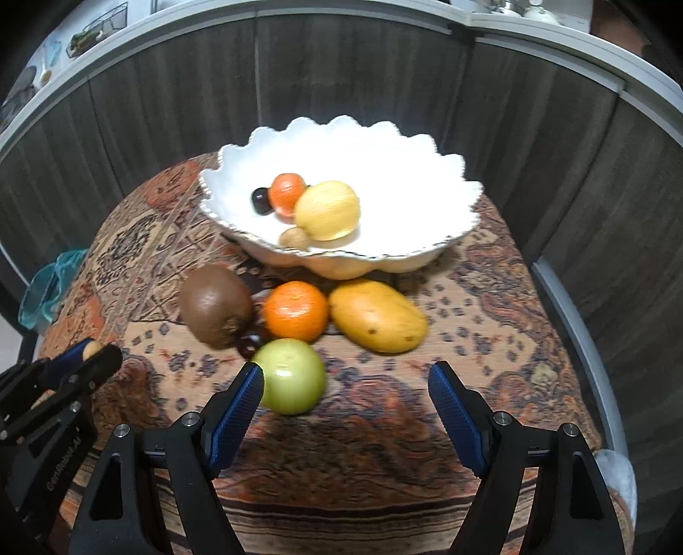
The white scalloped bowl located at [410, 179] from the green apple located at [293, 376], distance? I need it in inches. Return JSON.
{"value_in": 10.8}
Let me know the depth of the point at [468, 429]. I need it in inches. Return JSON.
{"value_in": 2.8}
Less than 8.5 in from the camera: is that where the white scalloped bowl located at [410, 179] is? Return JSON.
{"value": false}
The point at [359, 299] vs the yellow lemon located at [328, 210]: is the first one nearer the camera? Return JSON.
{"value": true}
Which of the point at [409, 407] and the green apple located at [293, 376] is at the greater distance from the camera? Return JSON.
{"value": "point at [409, 407]"}
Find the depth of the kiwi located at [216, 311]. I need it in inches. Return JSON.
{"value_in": 6.3}
